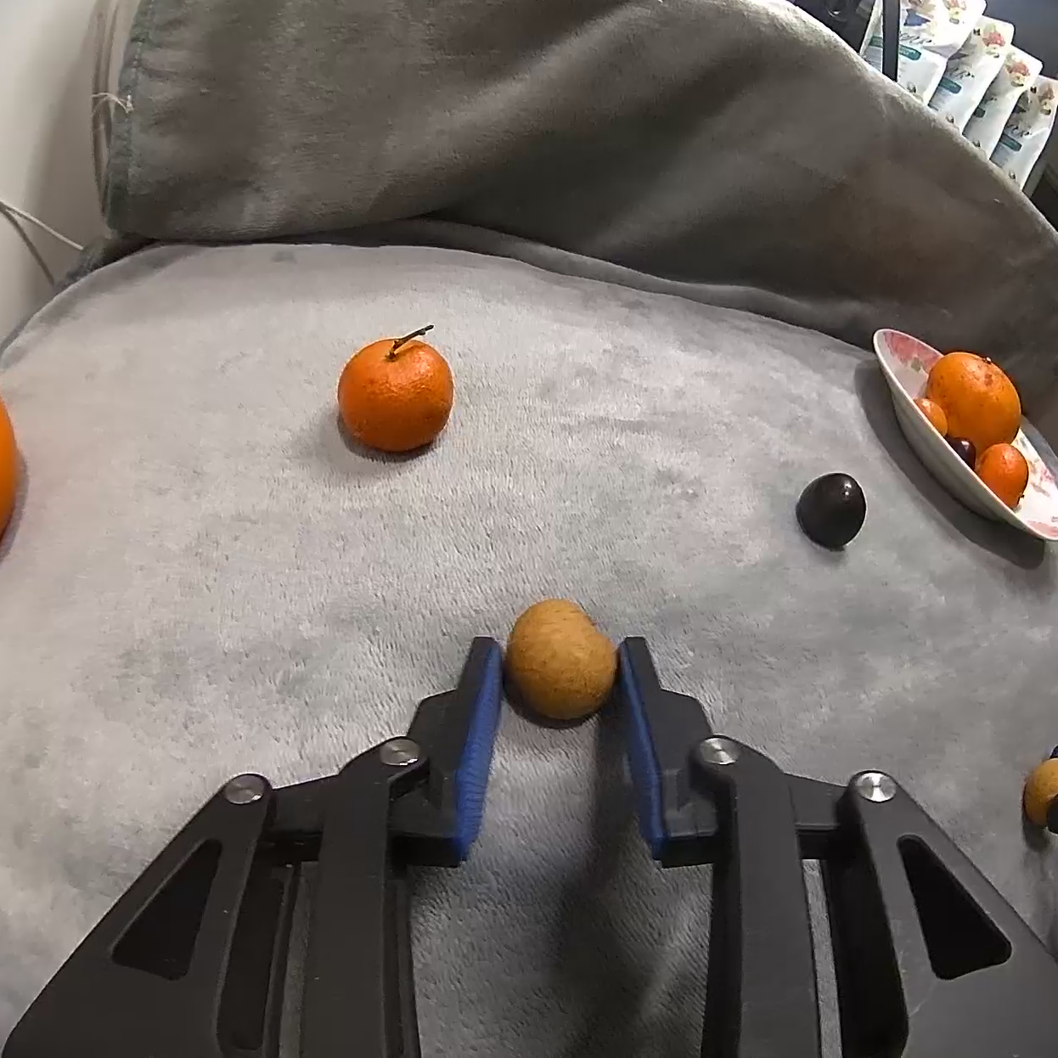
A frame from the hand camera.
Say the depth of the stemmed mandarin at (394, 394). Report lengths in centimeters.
14.3cm

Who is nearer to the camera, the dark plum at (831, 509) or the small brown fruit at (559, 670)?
the small brown fruit

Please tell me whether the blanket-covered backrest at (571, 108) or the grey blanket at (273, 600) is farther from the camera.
the blanket-covered backrest

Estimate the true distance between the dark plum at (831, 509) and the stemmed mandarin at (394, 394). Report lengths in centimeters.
15.2cm

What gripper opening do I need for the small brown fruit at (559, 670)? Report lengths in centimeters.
2.8cm

